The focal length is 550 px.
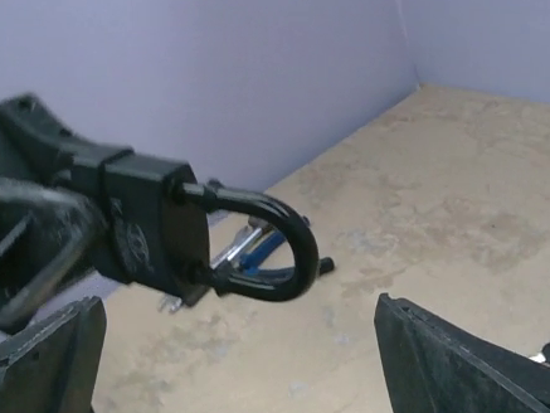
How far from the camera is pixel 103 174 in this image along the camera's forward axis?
0.197 m

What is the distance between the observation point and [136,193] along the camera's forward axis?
0.626 ft

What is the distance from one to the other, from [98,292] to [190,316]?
19.0 centimetres

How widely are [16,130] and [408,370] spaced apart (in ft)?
0.763

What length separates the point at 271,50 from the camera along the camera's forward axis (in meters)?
0.819

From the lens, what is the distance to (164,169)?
0.190m

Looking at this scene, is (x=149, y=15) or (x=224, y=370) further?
(x=149, y=15)

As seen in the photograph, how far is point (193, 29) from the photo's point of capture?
74.7cm

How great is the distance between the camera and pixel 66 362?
0.366 ft

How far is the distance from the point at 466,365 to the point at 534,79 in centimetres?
78.7

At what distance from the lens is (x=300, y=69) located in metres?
0.853

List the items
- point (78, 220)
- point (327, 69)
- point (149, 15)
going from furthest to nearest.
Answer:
point (327, 69), point (149, 15), point (78, 220)

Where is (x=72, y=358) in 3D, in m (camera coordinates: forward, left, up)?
(0.115, 0.043, -0.032)

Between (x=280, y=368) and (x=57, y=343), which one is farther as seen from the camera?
(x=280, y=368)

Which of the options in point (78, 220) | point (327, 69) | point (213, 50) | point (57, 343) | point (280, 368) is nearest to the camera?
point (57, 343)

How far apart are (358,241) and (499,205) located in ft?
0.542

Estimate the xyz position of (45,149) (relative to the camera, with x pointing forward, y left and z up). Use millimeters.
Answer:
(261, 112, 28)

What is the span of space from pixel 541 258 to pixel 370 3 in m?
0.519

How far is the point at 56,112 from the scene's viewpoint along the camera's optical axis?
688 millimetres

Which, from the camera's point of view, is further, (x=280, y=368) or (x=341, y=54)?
(x=341, y=54)

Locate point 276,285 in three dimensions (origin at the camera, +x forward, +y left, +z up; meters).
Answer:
(0.194, 0.000, -0.028)

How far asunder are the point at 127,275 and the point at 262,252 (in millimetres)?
495

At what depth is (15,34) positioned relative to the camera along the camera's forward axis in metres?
0.637
